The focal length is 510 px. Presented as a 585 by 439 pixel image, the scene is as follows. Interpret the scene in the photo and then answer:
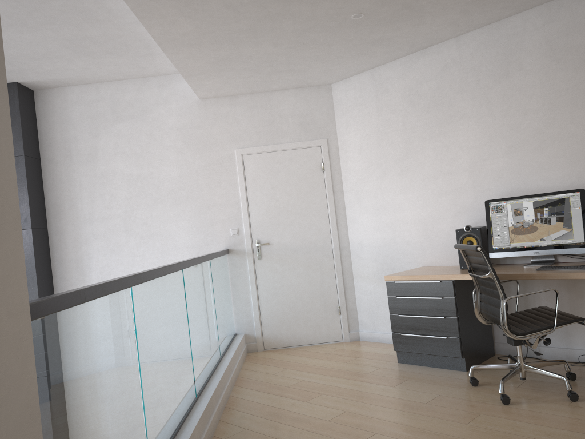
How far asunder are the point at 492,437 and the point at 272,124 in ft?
11.9

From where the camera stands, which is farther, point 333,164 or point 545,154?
point 333,164

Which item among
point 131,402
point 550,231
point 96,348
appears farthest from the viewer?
point 550,231

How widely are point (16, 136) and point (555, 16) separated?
492cm

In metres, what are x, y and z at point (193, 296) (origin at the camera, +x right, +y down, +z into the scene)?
(-0.69, 0.54, 3.52)

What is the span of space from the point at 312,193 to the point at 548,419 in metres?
3.09

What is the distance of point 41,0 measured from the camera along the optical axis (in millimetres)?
3527

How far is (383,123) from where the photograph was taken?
16.1ft

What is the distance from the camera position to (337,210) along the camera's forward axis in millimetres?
5314

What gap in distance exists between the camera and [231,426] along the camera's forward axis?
3.29 metres

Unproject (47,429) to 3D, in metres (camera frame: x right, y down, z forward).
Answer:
(-0.71, 0.60, 1.46)

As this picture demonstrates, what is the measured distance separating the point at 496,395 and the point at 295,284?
7.95 ft

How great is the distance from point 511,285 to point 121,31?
380cm

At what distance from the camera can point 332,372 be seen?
4224 millimetres

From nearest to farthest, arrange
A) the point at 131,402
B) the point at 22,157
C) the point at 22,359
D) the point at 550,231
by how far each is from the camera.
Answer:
the point at 22,359 < the point at 131,402 < the point at 550,231 < the point at 22,157

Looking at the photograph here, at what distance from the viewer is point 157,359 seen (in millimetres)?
2558

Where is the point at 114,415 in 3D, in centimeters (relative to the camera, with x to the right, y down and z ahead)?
(-68, 75, 195)

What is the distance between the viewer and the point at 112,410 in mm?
1932

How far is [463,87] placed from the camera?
4.31m

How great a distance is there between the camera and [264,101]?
5345 mm

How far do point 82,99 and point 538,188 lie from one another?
4.50 m

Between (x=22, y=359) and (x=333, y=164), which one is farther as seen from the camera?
(x=333, y=164)

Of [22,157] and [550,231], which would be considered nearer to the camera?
[550,231]
